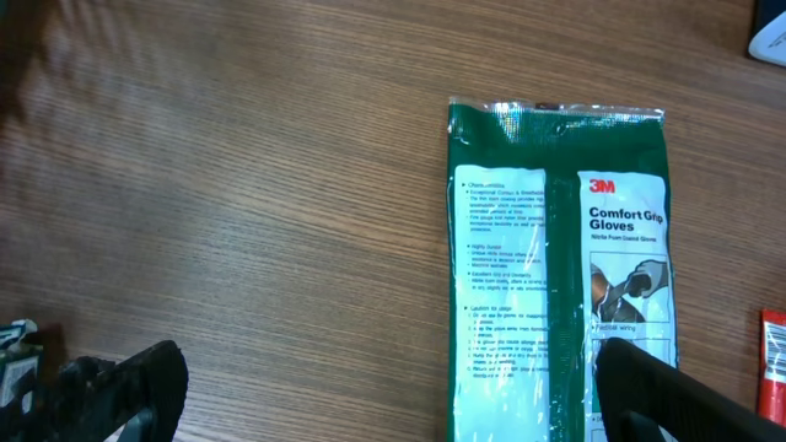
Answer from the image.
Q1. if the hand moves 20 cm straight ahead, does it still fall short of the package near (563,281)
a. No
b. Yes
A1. a

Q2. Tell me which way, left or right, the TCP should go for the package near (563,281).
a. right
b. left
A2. a

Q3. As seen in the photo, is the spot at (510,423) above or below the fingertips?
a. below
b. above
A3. a

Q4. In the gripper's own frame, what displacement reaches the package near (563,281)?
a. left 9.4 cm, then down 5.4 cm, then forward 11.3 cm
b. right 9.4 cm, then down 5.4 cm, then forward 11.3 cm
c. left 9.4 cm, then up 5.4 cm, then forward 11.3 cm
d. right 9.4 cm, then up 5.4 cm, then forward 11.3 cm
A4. b

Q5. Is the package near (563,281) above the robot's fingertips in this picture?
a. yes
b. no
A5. a

